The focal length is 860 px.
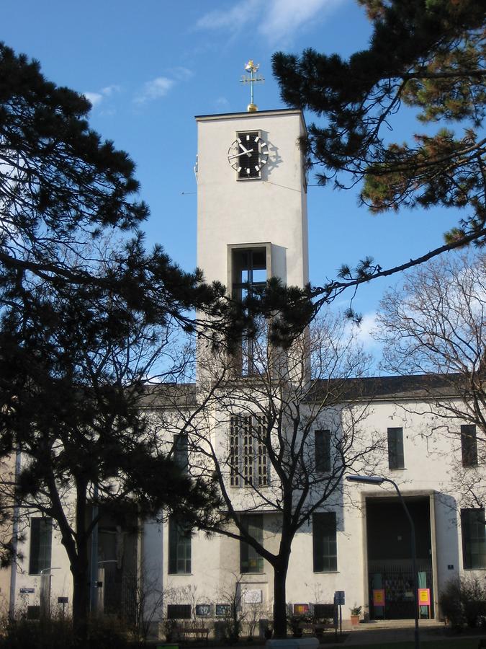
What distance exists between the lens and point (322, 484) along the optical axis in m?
37.8

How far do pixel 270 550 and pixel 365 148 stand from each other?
28995 mm

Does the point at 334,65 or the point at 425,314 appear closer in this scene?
the point at 334,65

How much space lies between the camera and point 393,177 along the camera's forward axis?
1390cm

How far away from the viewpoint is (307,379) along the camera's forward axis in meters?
30.2

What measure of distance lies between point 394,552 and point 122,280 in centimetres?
3329

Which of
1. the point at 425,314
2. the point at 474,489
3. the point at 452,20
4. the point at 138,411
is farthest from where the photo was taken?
the point at 474,489

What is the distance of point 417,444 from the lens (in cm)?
3922

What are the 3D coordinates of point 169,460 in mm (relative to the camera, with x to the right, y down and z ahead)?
(-1054, 1948, 12297)

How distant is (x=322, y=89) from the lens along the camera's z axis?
12.2 metres

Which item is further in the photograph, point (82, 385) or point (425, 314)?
point (425, 314)

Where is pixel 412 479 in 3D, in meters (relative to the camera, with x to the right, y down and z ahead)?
(7.67, 7.00, 38.81)

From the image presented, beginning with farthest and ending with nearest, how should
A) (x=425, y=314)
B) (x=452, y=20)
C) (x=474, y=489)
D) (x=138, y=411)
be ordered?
(x=474, y=489), (x=425, y=314), (x=138, y=411), (x=452, y=20)

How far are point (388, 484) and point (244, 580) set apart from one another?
25.6ft

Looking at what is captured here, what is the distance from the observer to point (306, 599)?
125 ft

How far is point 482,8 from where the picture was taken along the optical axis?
11.4 meters

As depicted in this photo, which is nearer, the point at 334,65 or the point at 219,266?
the point at 334,65

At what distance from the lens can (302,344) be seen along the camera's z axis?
29.0m

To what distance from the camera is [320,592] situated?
38.0 m

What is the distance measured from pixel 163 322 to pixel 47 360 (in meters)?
2.02

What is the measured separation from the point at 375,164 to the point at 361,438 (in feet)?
79.6

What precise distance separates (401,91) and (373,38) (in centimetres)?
111

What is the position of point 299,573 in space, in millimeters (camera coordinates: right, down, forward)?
(2510, 11116, 38281)
